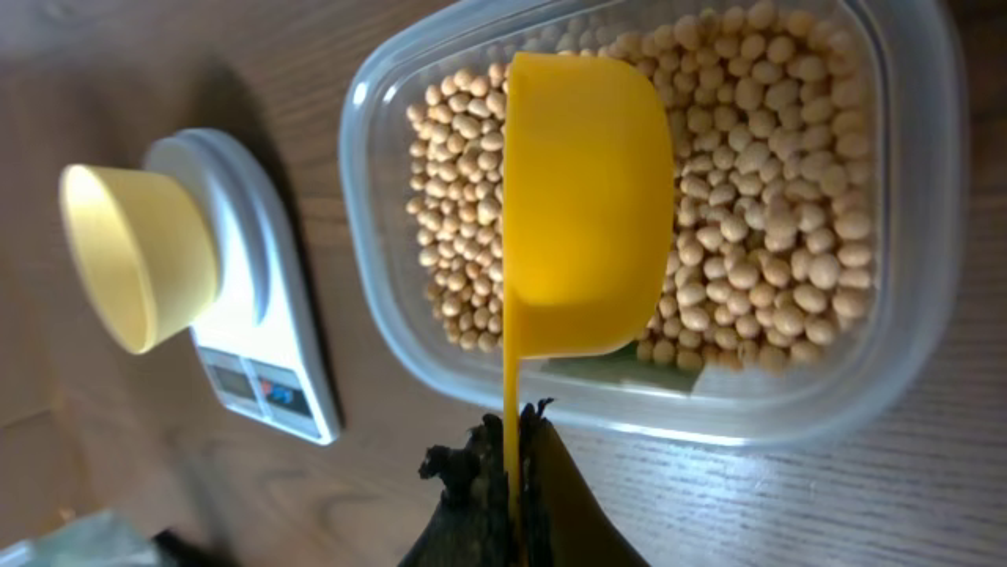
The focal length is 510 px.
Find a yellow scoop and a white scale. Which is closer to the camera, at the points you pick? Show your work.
Yellow scoop: pixel (589, 166), depth ≈ 9.8 cm
White scale: pixel (254, 331), depth ≈ 34.7 cm
Depths: 9.8 < 34.7
Answer: yellow scoop
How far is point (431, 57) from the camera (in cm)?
15.2
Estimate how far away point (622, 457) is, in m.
0.230
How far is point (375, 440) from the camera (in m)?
0.340
